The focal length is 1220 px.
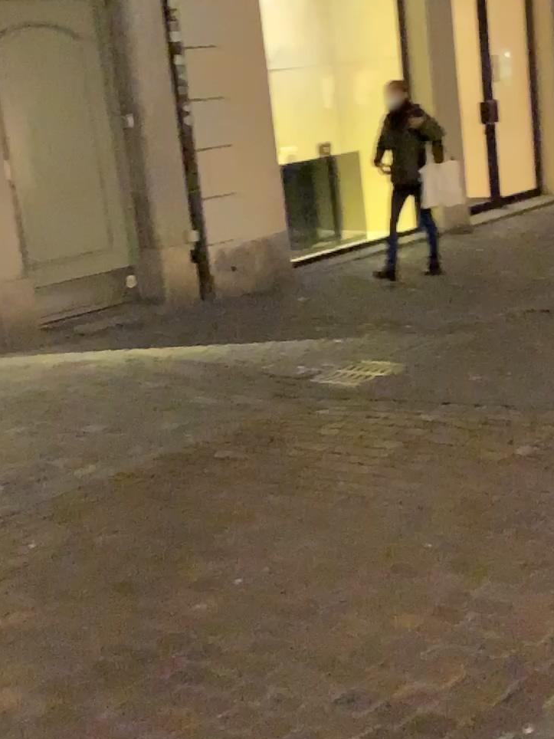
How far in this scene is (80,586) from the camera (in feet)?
12.3

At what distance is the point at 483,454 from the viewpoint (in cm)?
456

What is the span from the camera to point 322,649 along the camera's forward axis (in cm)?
313

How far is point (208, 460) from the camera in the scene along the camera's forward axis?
4.97m

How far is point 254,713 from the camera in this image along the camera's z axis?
284 cm

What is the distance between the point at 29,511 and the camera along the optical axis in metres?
4.57

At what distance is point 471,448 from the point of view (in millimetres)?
4638

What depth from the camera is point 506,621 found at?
319 centimetres
